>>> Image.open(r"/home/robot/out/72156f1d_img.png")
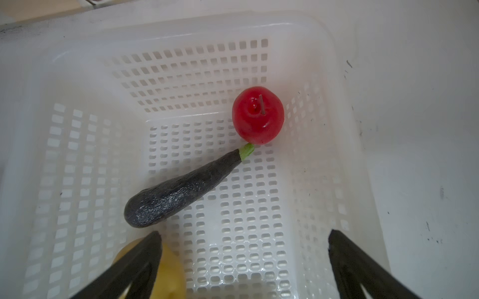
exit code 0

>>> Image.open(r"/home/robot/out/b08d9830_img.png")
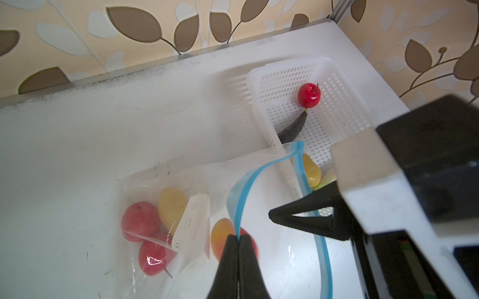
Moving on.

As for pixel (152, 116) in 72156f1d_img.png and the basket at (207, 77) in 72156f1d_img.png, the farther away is pixel (152, 116) in 72156f1d_img.png.
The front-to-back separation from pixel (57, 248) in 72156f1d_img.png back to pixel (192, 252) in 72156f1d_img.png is 6.2cm.
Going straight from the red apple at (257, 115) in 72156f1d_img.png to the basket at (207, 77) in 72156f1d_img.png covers 7.0cm.
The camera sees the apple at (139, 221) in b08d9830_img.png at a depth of 27.6cm.
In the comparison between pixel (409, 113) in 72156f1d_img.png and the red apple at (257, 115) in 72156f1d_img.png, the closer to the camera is the red apple at (257, 115) in 72156f1d_img.png.
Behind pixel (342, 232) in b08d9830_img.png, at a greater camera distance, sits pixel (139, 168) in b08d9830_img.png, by 19.7cm.
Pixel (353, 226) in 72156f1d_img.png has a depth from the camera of 11.5cm.
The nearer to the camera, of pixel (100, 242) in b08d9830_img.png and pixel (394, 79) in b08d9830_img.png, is pixel (100, 242) in b08d9830_img.png.
